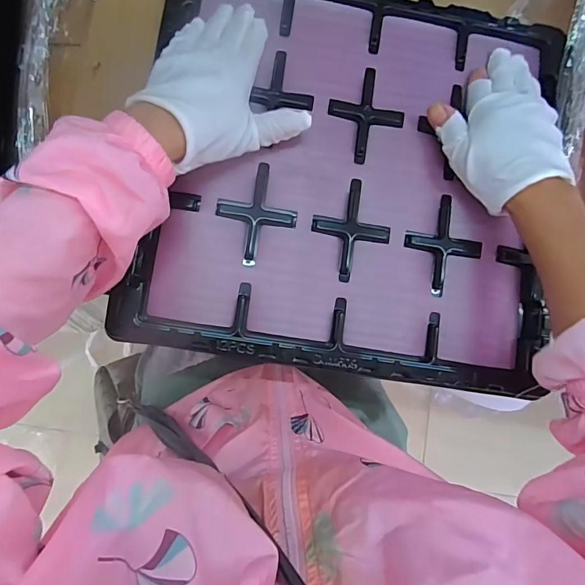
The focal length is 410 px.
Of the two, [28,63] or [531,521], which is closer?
[531,521]

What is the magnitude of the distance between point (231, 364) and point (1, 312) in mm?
305

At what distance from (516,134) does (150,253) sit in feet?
1.00

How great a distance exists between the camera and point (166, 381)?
20.54 inches

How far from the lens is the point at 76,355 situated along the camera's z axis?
3.325 ft

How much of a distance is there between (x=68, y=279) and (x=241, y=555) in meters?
0.19

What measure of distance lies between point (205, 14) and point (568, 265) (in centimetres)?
35.2

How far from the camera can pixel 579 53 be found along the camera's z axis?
1.186 feet

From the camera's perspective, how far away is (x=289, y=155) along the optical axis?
358mm

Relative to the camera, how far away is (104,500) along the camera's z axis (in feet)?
0.73

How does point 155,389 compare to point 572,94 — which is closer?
point 572,94

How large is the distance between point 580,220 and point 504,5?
0.23 metres

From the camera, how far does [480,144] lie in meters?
0.33

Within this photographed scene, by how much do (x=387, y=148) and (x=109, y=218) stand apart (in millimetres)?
244

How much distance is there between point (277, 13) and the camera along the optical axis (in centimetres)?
36.1

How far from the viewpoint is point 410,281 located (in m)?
0.36

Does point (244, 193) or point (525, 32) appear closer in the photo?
point (244, 193)

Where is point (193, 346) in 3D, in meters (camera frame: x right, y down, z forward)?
(-0.080, 0.042, 0.327)

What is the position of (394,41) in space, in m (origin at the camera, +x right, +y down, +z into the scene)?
(0.092, -0.229, 0.376)

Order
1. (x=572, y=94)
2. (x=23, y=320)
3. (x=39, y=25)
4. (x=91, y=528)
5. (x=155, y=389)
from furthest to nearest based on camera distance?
(x=155, y=389) > (x=572, y=94) > (x=39, y=25) > (x=23, y=320) > (x=91, y=528)

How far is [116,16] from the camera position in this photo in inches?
13.67

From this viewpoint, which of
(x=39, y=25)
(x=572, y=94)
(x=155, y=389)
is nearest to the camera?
(x=39, y=25)

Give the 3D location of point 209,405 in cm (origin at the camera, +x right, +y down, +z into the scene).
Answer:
(-8.6, 11.4, 42.3)
